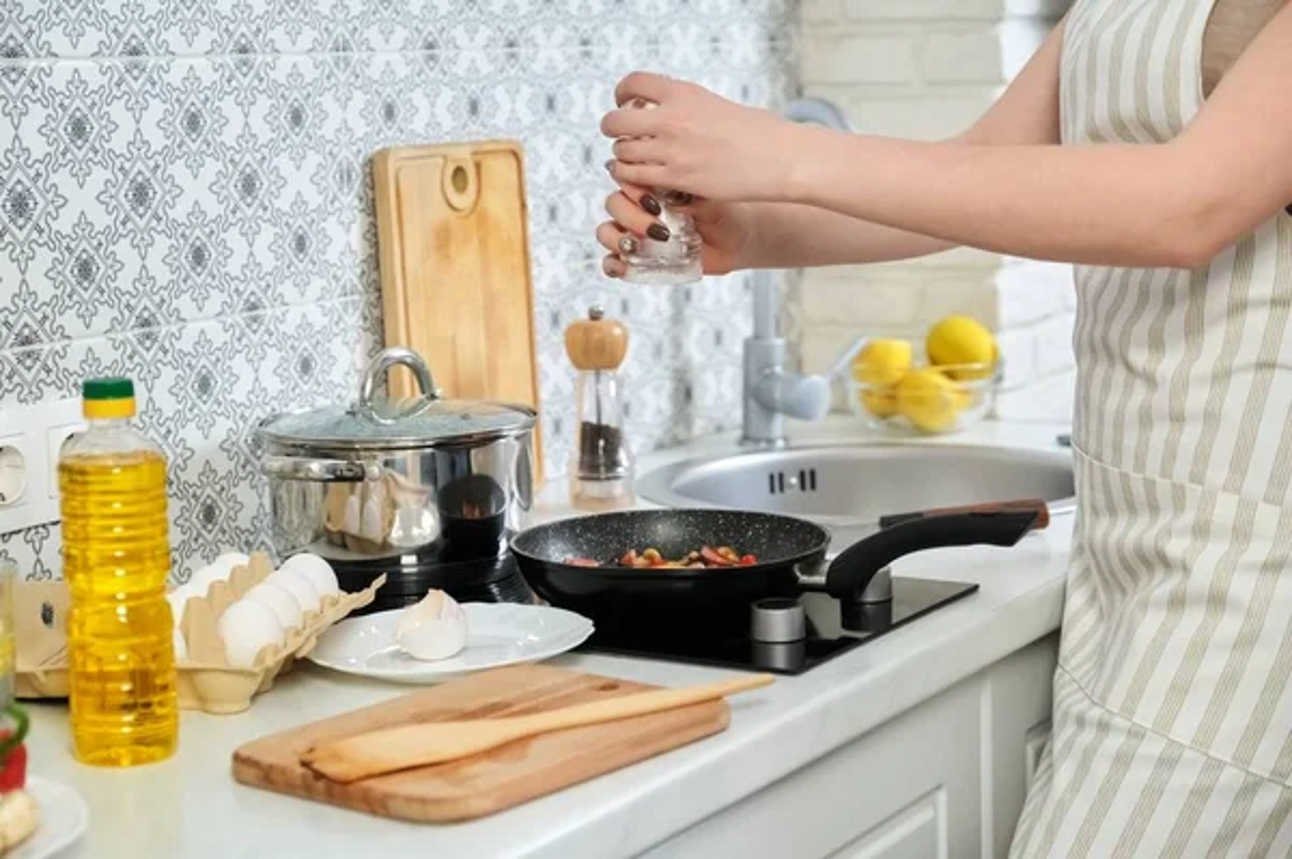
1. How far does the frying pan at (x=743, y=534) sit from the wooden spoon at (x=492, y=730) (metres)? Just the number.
0.581
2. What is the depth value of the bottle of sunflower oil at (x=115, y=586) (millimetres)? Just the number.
2057
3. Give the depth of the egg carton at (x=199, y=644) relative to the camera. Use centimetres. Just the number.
217.7
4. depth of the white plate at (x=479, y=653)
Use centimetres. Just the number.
226.5
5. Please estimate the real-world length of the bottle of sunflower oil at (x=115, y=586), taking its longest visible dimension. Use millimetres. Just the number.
254
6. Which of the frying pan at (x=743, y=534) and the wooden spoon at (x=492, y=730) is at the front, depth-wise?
wooden spoon
